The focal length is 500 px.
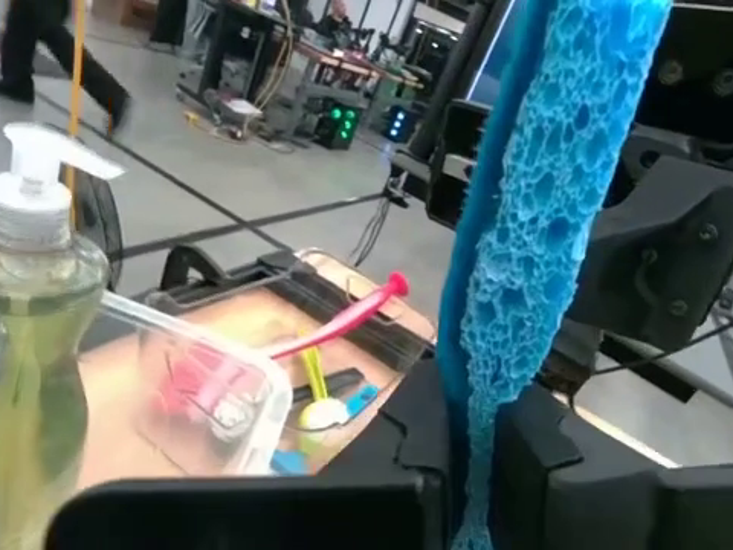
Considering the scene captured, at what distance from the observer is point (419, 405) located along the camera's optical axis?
0.08 m

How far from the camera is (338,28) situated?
191.51 inches

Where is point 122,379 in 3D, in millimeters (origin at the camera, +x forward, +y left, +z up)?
(432, 204, -89)

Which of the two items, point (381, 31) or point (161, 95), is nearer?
point (161, 95)

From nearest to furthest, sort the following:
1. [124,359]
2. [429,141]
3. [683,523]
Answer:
[683,523], [124,359], [429,141]

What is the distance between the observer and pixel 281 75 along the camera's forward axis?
4334mm

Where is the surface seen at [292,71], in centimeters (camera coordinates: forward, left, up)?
(439.8, 63.6, 178.3)

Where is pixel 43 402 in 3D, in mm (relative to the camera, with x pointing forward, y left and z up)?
(225, 140, -56)

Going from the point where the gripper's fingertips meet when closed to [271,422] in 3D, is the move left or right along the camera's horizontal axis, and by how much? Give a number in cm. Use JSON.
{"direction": "left", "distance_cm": 6.6}

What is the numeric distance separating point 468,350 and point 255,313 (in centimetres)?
52.2

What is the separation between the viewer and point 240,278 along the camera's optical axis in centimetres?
60.7

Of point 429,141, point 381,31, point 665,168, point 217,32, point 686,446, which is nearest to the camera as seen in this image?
point 665,168

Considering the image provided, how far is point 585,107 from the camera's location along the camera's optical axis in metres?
0.07

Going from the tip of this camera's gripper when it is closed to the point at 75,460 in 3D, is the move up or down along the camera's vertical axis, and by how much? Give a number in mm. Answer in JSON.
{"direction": "down", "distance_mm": 76}

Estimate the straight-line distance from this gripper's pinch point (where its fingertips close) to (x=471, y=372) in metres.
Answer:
0.03

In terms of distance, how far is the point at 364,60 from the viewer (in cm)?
511.5

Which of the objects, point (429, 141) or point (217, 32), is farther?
point (217, 32)

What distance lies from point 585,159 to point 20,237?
0.675ft

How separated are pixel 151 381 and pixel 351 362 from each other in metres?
0.29

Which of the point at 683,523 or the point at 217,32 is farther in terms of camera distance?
the point at 217,32

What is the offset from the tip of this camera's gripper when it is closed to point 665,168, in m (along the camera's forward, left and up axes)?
(0.044, -0.078, 0.055)

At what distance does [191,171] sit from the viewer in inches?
121.38

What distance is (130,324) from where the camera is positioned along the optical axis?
11.31 inches

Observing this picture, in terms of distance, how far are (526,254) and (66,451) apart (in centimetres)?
26.4

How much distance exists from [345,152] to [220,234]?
8.986 feet

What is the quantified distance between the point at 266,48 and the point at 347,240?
2120 mm

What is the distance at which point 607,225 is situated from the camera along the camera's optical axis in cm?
14.1
